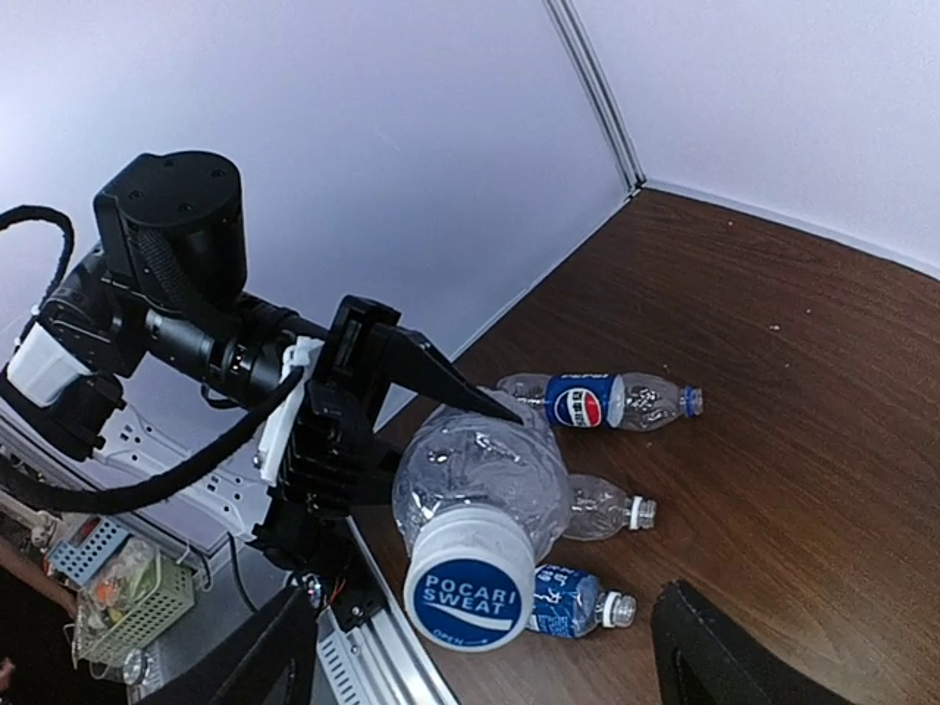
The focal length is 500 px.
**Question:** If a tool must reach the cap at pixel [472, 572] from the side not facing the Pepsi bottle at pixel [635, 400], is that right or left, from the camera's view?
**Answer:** left

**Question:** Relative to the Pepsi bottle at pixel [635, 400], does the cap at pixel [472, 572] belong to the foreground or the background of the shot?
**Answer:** the foreground

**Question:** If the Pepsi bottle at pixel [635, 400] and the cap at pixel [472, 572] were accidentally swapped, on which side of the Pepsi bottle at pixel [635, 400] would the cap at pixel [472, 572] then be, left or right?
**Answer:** right

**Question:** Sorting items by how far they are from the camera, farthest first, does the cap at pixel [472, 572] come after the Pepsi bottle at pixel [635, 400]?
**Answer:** yes

